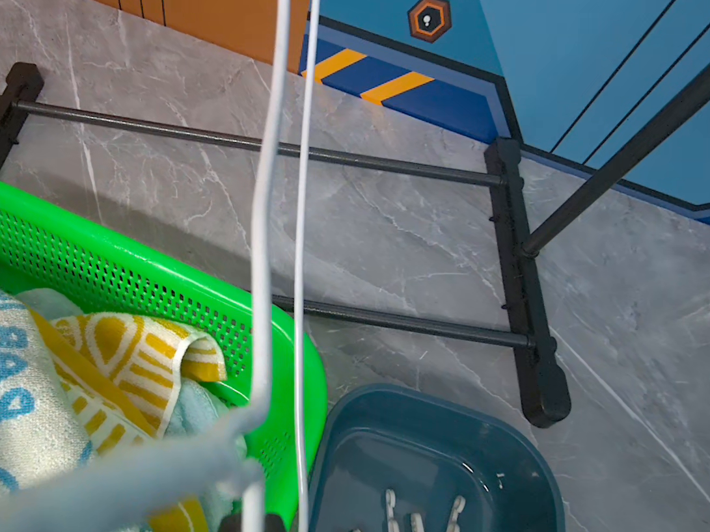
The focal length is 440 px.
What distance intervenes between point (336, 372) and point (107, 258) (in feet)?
0.71

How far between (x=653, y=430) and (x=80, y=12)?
2.635 ft

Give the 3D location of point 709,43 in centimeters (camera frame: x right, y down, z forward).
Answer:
(30.8, -18.5, 49.2)

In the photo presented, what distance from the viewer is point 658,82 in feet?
1.72

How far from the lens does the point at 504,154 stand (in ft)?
1.86

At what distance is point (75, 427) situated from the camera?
204 millimetres

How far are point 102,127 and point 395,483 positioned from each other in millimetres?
469

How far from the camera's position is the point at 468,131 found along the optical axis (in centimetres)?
60.3

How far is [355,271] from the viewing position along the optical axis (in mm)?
460

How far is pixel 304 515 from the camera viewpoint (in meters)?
0.25

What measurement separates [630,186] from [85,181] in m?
0.63

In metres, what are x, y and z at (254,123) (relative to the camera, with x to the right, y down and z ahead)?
(-0.126, -0.163, 0.531)

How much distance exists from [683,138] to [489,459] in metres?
0.40

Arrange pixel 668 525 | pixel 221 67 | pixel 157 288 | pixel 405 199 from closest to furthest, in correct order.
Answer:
pixel 157 288, pixel 668 525, pixel 405 199, pixel 221 67

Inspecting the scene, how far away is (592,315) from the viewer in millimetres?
506

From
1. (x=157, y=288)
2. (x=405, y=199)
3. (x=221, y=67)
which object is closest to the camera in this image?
(x=157, y=288)

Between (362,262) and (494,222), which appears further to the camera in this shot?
(494,222)

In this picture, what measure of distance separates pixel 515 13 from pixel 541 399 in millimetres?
351

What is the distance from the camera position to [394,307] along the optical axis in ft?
1.48

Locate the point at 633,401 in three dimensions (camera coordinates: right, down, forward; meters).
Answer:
(0.245, 0.118, 0.465)

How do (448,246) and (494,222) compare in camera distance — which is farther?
(494,222)

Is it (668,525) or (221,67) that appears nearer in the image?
(668,525)

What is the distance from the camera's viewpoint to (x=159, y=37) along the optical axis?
57.1 centimetres
